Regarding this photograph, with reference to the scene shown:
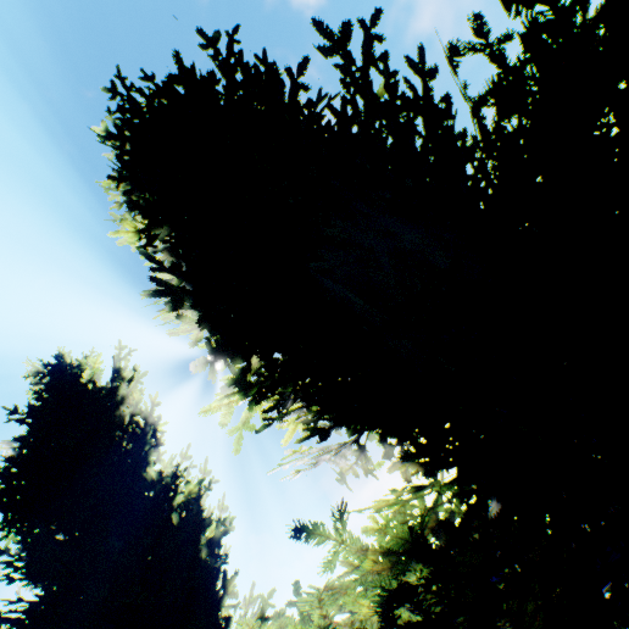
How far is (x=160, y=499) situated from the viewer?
6453 millimetres

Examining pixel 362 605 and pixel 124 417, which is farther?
pixel 124 417

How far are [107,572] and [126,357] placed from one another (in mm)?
5197

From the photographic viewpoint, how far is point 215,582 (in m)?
6.09

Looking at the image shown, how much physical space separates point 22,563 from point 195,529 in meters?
3.84

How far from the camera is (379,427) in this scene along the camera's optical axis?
3418 millimetres

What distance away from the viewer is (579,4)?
231 centimetres

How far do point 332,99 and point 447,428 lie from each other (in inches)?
166

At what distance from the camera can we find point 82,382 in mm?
8561

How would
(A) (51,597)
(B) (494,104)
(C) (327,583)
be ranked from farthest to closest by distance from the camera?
(A) (51,597) > (B) (494,104) > (C) (327,583)

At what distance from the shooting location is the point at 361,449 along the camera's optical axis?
11.9ft

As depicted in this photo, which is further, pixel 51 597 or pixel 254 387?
pixel 51 597

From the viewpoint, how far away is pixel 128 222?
16.4ft

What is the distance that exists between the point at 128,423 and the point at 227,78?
7088mm

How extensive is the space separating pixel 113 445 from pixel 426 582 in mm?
7577

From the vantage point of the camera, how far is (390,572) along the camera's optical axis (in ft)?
6.18

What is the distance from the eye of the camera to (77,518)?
7.25 metres

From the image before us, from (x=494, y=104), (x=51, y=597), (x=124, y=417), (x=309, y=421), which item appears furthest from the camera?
(x=124, y=417)

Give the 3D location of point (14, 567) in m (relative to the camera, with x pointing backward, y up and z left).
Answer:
(-6.62, -4.35, 5.21)

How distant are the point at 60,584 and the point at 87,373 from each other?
458 cm

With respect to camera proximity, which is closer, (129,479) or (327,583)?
(327,583)

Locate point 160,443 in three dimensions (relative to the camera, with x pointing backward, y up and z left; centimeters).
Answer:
(-856, -281, 343)

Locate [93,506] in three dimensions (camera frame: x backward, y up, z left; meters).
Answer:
(-7.03, -3.48, 4.05)
